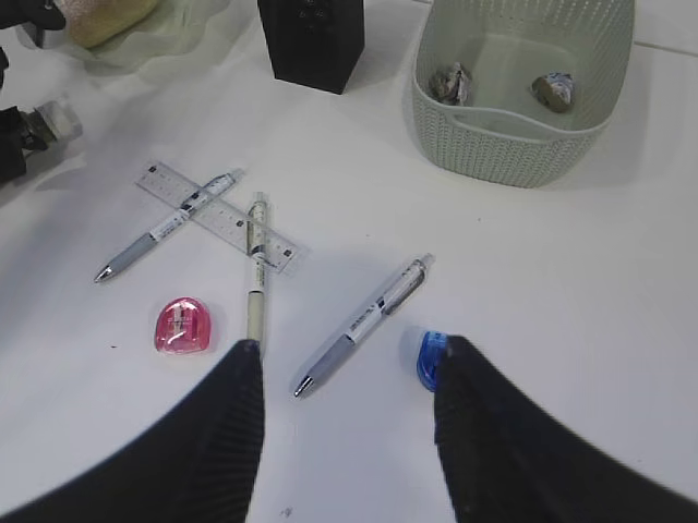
Robot, how far forward along the gripper's axis is the pen at column 412, row 277 from your fingertips? Reply in plain English.
Answer: I'd say 26.5 centimetres.
I'm aiming for the pen at column 412, row 277: left or right from here? Reply in plain English.
Answer: Right, judging by the image.
